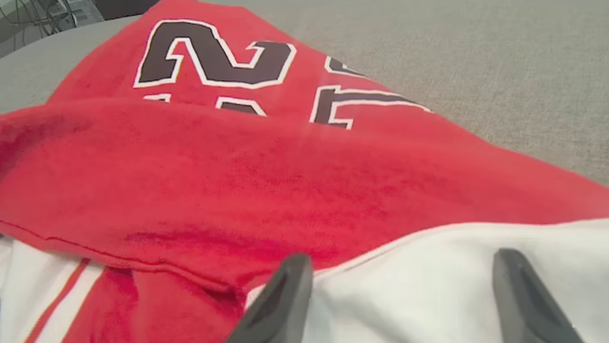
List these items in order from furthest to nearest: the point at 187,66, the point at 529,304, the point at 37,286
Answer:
the point at 187,66 > the point at 37,286 > the point at 529,304

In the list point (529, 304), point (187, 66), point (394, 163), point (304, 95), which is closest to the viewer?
point (529, 304)

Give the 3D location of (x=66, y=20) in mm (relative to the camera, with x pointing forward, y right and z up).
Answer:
(1162, -538, 346)

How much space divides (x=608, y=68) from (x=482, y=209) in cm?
11.5

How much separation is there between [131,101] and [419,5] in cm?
19.1

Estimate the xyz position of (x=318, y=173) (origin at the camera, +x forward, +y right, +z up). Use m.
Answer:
(0.146, 0.005, -0.001)

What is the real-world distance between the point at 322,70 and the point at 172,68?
7.2 centimetres

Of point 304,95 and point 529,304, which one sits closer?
point 529,304

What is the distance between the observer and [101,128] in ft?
0.66

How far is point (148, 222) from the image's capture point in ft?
0.53

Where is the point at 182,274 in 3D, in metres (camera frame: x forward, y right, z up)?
(0.149, -0.037, -0.032)

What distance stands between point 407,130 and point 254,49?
94mm

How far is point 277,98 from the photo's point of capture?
19.9 cm

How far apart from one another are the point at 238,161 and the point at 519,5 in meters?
0.20

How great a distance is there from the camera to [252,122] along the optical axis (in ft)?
0.55

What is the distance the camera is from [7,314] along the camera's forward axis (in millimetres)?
164

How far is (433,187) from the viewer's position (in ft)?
0.42

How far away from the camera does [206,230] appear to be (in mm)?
151

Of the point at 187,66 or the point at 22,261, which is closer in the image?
the point at 22,261

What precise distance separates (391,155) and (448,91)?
82 millimetres

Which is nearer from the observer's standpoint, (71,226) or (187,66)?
(71,226)

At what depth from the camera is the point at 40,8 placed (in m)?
1.17

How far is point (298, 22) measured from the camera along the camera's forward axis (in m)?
0.33
